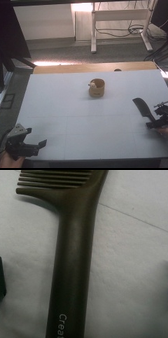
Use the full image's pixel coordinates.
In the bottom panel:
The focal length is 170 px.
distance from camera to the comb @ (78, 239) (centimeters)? 8.5 cm
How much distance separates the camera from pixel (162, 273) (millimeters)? 100 mm
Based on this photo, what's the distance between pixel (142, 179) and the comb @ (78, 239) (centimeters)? 5.6 cm
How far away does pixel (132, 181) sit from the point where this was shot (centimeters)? 10.3 cm
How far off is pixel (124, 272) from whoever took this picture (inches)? 3.9 in
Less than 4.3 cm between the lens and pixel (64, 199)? No
